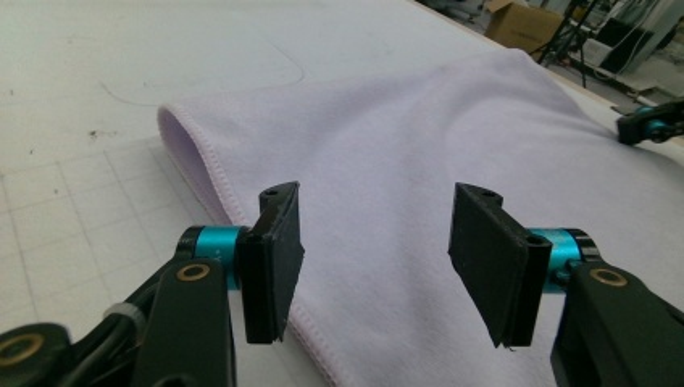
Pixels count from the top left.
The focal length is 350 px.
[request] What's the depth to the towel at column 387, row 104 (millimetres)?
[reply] Approximately 267 mm
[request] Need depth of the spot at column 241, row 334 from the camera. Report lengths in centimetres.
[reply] Approximately 12.3 cm
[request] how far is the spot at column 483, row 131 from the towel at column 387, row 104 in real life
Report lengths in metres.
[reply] Approximately 0.083 m
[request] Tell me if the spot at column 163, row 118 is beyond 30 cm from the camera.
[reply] No
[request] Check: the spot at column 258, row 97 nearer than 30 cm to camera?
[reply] Yes
